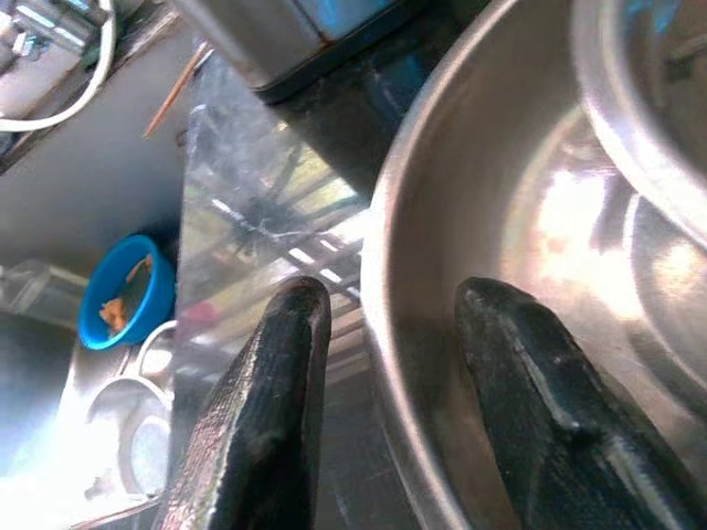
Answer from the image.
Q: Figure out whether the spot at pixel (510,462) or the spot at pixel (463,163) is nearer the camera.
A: Of the spot at pixel (463,163) and the spot at pixel (510,462), the camera is closer to the spot at pixel (510,462).
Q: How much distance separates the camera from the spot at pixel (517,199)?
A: The estimated depth of the spot at pixel (517,199) from the camera is 5.2 inches.
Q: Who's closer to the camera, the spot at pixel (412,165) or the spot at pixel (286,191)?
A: Of the spot at pixel (412,165) and the spot at pixel (286,191), nearest the camera position is the spot at pixel (412,165).
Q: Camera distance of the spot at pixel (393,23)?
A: The camera sees the spot at pixel (393,23) at a depth of 7.9 inches.
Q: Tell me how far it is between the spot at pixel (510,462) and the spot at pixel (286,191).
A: The distance from the spot at pixel (510,462) to the spot at pixel (286,191) is 6.1 inches.
